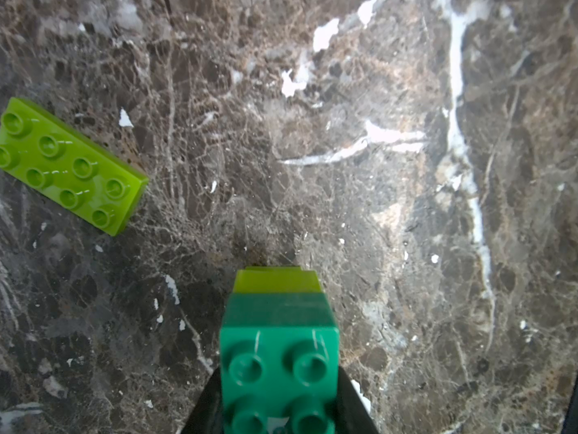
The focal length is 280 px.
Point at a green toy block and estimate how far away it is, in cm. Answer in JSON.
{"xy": [38, 151], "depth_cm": 12.6}
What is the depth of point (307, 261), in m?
0.152
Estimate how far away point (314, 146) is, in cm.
13.6
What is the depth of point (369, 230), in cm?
14.8
